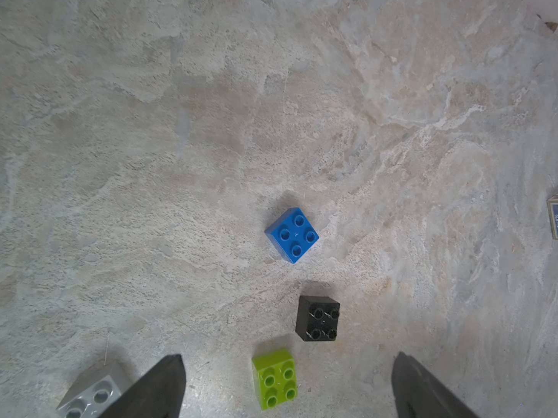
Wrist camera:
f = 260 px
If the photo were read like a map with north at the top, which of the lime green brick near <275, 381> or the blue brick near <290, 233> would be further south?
The lime green brick
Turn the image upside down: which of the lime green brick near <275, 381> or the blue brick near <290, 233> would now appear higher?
The lime green brick
